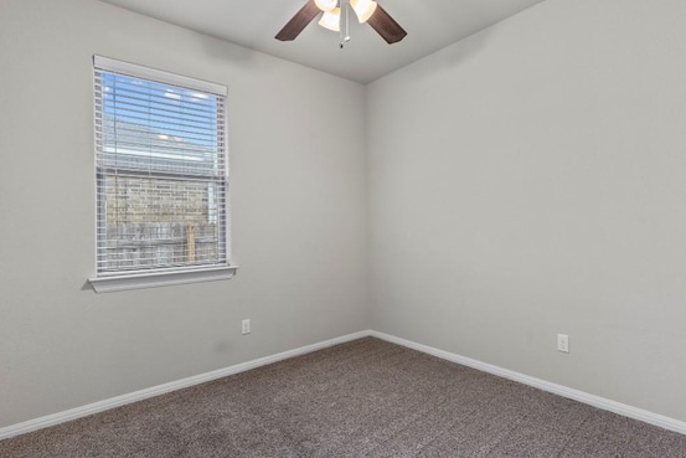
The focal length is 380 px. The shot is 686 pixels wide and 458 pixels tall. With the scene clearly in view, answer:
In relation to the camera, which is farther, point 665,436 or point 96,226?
point 96,226

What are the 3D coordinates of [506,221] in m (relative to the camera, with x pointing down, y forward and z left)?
(-0.06, 2.80, -1.20)

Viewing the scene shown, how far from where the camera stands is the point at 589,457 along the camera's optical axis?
1.88m

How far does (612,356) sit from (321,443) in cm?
179

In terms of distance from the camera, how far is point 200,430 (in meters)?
2.24

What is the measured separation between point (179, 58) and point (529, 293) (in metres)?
3.02

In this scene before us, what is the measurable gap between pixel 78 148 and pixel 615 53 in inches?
130

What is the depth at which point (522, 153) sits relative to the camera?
2.68 metres

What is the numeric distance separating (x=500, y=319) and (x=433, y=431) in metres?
1.08

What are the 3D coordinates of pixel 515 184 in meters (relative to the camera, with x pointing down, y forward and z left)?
(-0.32, 2.73, -1.24)

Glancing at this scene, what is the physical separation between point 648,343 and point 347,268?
2394 millimetres

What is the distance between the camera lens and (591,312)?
238 cm

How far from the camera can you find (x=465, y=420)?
226cm

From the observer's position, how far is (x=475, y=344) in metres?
3.04

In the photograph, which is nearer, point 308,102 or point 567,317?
point 567,317

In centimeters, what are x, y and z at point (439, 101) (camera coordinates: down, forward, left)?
(-109, 323, -83)

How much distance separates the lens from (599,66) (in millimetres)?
2280

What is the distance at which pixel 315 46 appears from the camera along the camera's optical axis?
122 inches

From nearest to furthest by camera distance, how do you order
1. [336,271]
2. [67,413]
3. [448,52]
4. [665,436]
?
[665,436]
[67,413]
[448,52]
[336,271]

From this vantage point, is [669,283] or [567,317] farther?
[567,317]

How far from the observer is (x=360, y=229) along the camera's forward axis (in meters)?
3.95

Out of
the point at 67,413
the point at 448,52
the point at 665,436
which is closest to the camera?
the point at 665,436

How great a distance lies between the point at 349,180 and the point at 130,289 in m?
2.13
